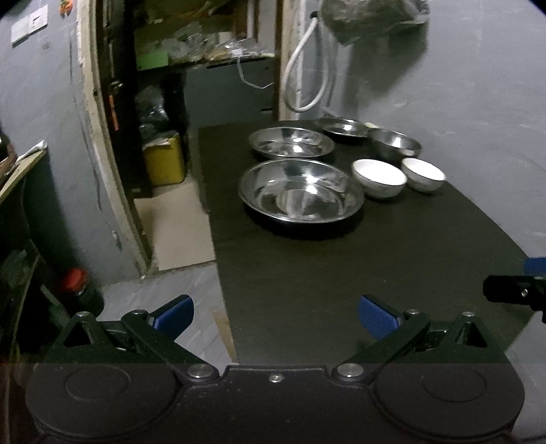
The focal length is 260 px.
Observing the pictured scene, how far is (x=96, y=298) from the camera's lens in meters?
0.963

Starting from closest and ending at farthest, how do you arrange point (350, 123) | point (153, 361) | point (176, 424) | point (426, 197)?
point (176, 424) → point (153, 361) → point (426, 197) → point (350, 123)

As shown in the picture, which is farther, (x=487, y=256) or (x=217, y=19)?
(x=217, y=19)

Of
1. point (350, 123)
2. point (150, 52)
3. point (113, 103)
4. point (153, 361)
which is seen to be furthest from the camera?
point (150, 52)

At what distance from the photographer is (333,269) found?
0.868ft

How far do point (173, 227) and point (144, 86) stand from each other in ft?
3.787

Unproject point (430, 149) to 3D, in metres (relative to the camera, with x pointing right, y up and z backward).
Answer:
(0.361, 0.199, -0.490)

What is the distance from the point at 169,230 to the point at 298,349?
141.7 cm

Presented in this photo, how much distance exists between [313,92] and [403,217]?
740 mm

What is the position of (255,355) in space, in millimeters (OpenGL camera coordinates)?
(-16, -97, -190)

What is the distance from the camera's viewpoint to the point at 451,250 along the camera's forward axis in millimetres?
294

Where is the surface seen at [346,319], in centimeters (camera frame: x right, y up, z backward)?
(6.5, -7.7, -21.7)

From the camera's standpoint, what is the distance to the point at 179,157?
1.683 metres

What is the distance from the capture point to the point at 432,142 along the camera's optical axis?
48.0cm

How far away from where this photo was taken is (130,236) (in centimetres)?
101.6

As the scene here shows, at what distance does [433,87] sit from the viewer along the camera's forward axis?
1.374 feet

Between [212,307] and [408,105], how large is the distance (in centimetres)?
105.2

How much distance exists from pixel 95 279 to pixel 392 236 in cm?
132.9

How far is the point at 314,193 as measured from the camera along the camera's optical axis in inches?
14.36

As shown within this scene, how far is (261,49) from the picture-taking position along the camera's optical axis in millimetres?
1156

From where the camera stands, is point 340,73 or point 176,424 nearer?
point 176,424

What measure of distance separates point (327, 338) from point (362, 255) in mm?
116

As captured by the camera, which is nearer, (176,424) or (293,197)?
(176,424)
